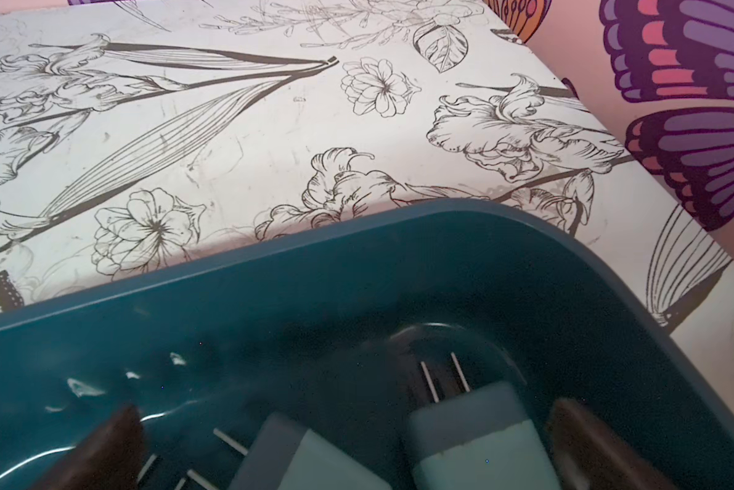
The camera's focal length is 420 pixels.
Query: Tell me how much farther the gripper must advance to line up with the dark teal bin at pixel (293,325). Measure in m. Number only.
Result: 0.060
Query: How far sideways must you move the gripper to be aligned with the dark teal bin, in m? Number only. Count right as positive.
Result: -0.023
